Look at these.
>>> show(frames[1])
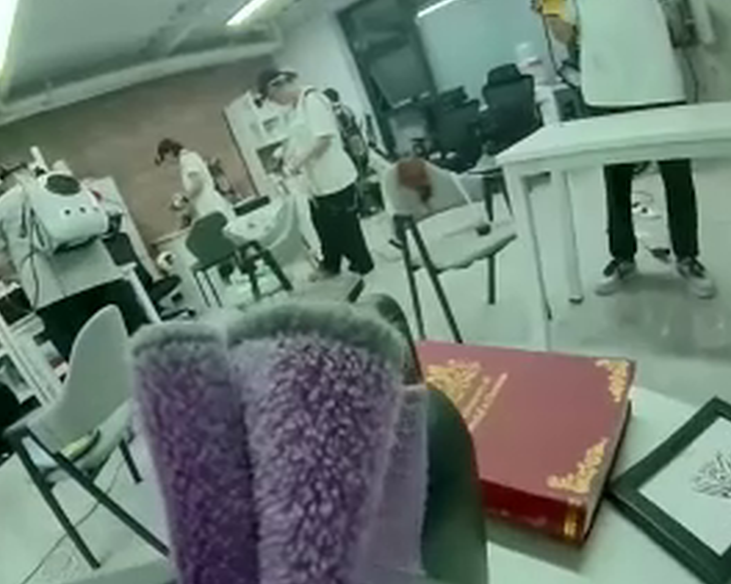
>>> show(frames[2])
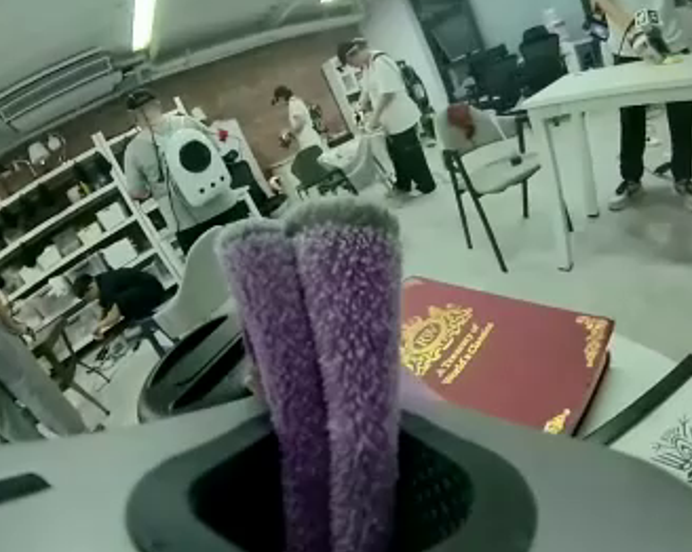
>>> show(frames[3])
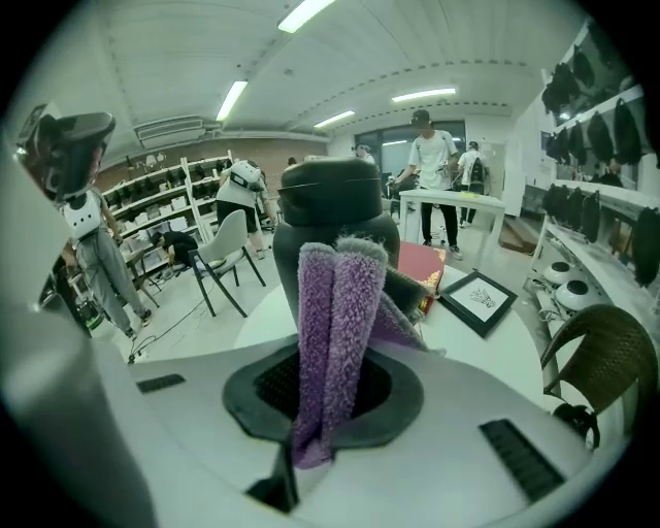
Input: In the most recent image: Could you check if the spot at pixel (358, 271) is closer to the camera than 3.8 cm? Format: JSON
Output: {"answer": false}
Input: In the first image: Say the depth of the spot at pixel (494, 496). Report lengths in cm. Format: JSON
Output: {"answer_cm": 29.5}
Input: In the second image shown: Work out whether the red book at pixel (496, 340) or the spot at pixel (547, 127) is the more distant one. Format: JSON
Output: {"answer": "spot at pixel (547, 127)"}
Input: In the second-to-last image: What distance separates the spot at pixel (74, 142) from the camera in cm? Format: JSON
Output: {"answer_cm": 296.3}
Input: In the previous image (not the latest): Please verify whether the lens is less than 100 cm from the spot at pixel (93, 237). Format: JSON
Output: {"answer": false}
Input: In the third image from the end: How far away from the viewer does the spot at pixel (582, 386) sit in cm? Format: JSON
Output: {"answer_cm": 35.5}
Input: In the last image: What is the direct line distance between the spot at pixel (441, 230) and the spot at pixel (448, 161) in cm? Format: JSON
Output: {"answer_cm": 143.9}
